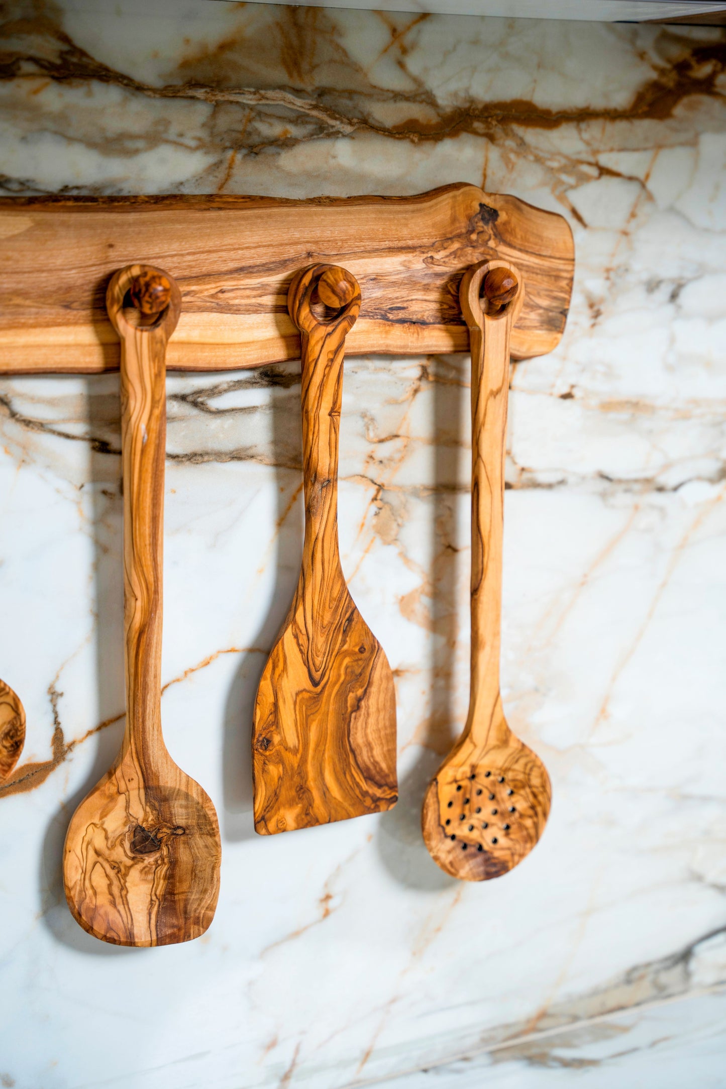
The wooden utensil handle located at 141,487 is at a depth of 48 cm.
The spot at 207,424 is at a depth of 52 cm.
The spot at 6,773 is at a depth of 50 cm.
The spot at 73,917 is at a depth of 52 cm.
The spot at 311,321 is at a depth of 50 cm.
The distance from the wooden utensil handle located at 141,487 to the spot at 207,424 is 6 cm.
